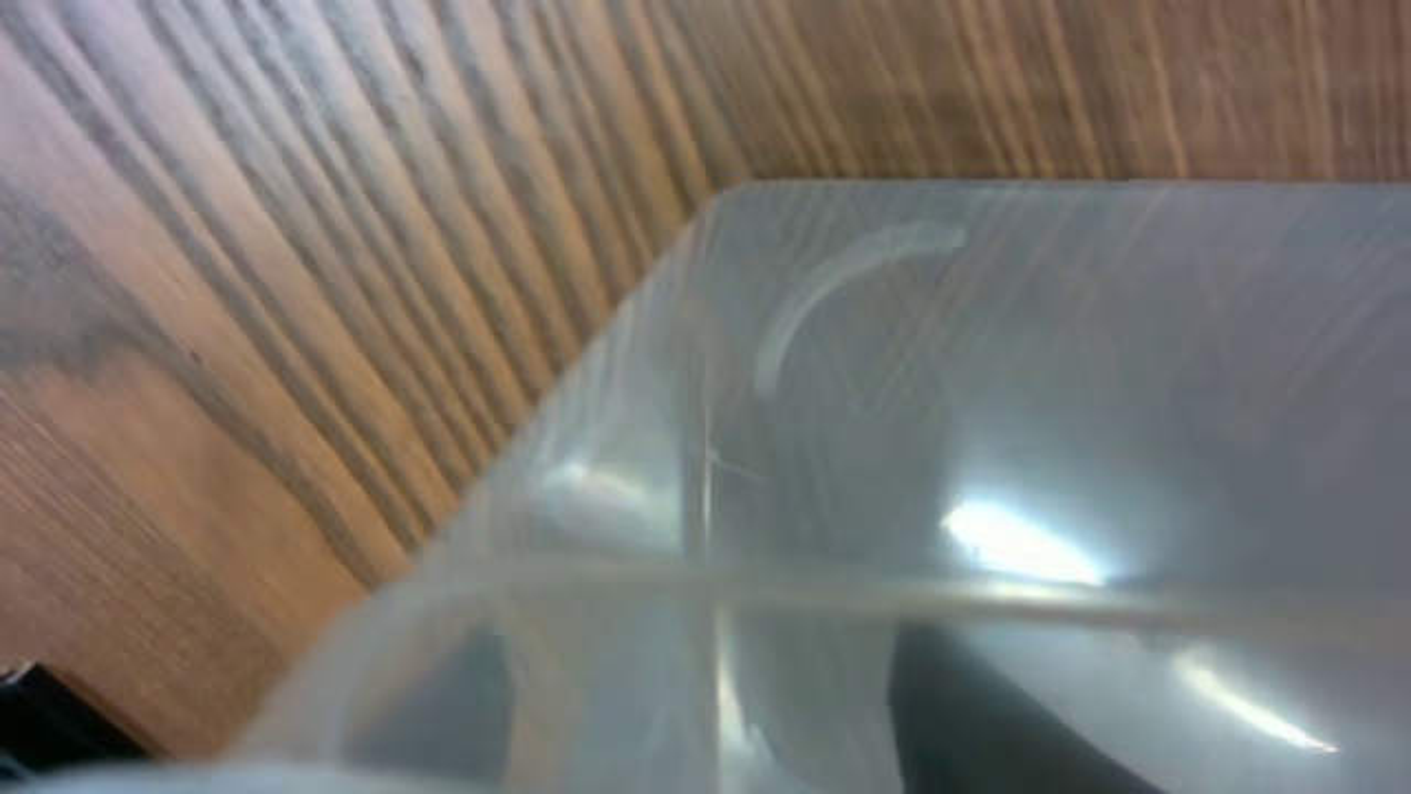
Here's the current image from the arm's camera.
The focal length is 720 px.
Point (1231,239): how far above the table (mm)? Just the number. 0
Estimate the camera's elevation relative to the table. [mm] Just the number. 103
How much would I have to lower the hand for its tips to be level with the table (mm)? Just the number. 40
